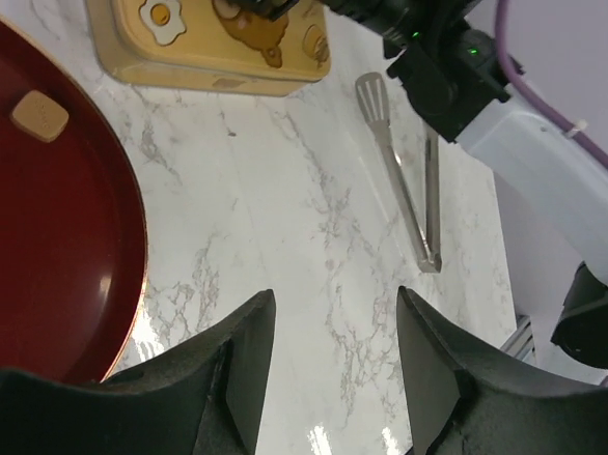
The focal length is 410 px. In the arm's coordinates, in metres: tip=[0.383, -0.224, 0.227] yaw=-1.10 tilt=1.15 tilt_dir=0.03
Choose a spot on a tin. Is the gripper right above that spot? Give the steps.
Tin: at (187, 51)
Spot straight below the gripper: (140, 294)
Gap right in the image: about 0.003 m
Gap up in the image: about 0.168 m
Image right, in the arm's axes = (cos(yaw), sin(yaw)) = (cos(-1.10), sin(-1.10)) = (0.454, -0.891)
Image up, in the arm's axes = (-sin(yaw), cos(yaw)) = (0.891, 0.454)
Move = gap right * image right + gap up * image up = 0.003 * (0.454, -0.891) + 0.168 * (0.891, 0.454) = (0.151, 0.074) m
Target = tip + move = (0.383, -0.224) + (0.151, 0.074) = (0.534, -0.150) m
Length of the move = sqrt(0.151^2 + 0.074^2) = 0.168 m
Lined up (within 0.02 m)? 0.168 >= 0.02, so no
